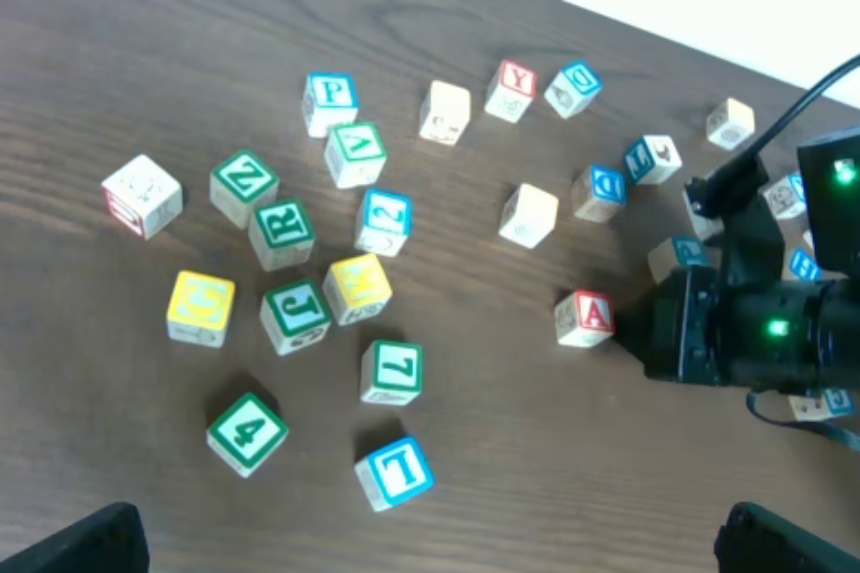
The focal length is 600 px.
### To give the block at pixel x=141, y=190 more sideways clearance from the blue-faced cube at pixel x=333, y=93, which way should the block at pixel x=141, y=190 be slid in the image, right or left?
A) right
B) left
B

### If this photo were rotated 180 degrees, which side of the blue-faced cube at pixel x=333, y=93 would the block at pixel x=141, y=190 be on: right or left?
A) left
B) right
B

